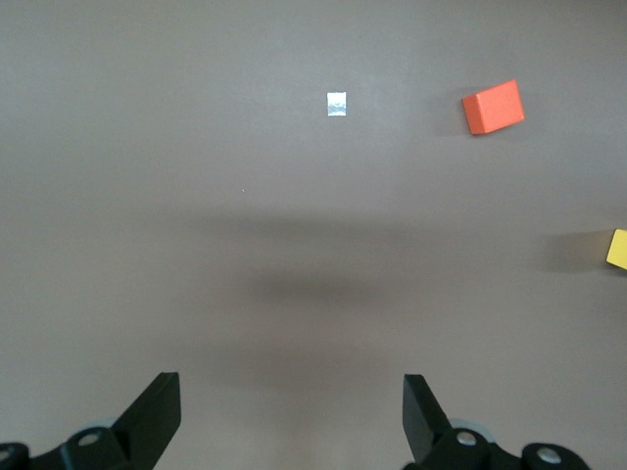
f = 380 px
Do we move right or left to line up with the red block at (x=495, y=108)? Hmm, right.
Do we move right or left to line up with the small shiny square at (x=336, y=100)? Hmm, right.
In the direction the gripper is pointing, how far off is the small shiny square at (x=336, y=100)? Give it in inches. 13.9 inches.
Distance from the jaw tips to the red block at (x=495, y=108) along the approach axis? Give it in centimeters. 30.7 centimeters along the approach axis.
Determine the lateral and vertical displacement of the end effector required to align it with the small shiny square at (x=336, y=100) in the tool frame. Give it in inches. It's 1.4 inches to the right and 8.4 inches up.
